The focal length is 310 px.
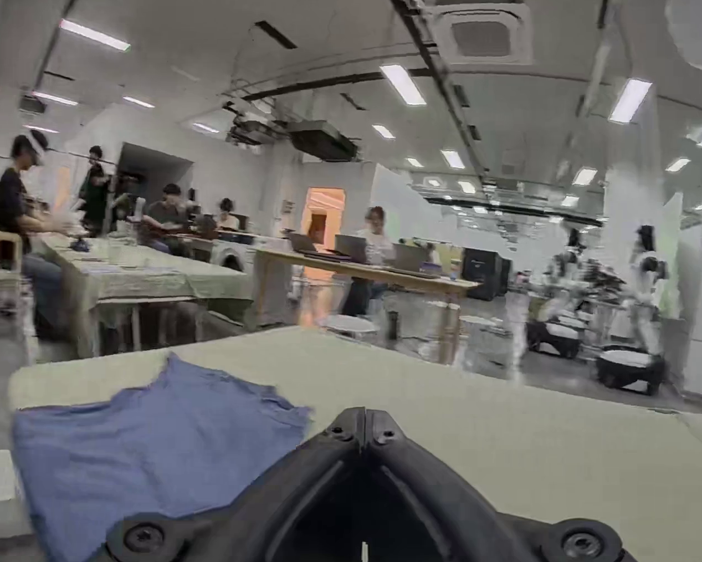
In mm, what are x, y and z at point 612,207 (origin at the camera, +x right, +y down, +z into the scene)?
(4713, -1322, 4289)

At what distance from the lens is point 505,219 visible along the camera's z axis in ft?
26.111

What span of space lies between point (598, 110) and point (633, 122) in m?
1.053

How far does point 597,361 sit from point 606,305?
0.888 meters

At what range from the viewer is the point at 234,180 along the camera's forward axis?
7.195 metres

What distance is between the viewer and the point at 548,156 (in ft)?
23.578

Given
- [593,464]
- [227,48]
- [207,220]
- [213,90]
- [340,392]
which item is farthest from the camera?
[213,90]

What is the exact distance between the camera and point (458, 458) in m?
0.540

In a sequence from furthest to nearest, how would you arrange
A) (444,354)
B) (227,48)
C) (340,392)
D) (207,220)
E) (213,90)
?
1. (213,90)
2. (227,48)
3. (207,220)
4. (444,354)
5. (340,392)

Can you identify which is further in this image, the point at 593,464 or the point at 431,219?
the point at 431,219

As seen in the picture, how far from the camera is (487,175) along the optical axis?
8134 mm

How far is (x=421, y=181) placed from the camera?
9.030 metres

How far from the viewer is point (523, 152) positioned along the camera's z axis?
24.799ft

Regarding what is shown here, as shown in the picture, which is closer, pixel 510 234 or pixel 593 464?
pixel 593 464

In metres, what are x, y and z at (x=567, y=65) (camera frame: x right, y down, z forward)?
(3.990, -4.044, 4.034)

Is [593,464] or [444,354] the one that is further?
[444,354]

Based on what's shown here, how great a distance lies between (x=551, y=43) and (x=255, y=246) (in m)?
5.811

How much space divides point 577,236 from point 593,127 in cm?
450.0

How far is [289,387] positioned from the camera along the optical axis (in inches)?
30.77

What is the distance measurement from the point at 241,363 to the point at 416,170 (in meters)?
9.069

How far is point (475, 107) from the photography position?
6612mm

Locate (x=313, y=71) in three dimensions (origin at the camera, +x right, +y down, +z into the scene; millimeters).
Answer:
(-927, -4819, 6217)

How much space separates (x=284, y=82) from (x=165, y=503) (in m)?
8.565
